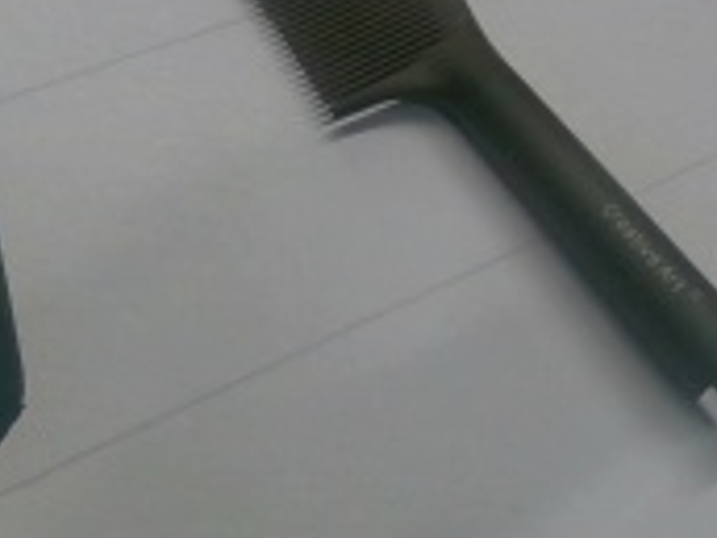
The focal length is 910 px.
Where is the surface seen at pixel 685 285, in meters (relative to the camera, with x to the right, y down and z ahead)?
(0.069, 0.004, 0.189)

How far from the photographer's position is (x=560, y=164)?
208mm

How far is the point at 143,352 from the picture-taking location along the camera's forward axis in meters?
0.194

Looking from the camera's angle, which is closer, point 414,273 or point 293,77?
point 414,273

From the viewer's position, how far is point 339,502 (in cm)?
18.0

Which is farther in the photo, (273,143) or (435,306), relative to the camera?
(273,143)

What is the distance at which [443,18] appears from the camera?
0.237 m

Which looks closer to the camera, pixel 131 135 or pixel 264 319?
pixel 264 319

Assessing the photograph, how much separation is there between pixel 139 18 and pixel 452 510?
0.150m

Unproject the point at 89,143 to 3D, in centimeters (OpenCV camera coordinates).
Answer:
(-6.4, -3.0, 22.1)

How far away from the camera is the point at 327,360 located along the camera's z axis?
0.640 ft

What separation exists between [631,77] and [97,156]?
139 millimetres

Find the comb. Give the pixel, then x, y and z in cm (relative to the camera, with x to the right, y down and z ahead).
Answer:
[498, 123], at (3.4, -3.5, 21.7)

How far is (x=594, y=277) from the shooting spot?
0.665 feet

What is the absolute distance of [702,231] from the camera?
218 millimetres

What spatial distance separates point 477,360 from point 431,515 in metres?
0.036

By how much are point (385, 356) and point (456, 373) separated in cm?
1.6

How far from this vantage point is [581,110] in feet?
0.769
